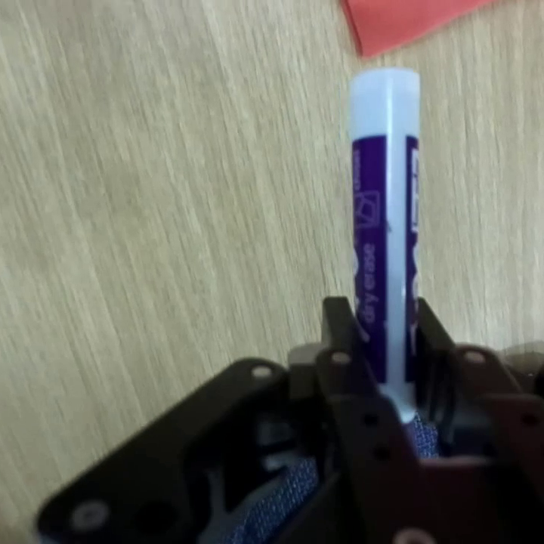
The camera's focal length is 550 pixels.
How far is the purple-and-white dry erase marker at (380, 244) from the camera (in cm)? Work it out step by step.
Physical size ~ 1.5 cm
Edge pixels: (354, 244), (416, 245)
Size in the image = sqrt((416 - 354)**2 + (245 - 244)**2) = 62 px
Distance from the camera = focal length * physical size / size in the image = 550 * 1.5 / 62 = 13.3 cm
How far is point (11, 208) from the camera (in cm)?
23.6
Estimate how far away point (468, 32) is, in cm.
22.8
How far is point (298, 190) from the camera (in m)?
0.243
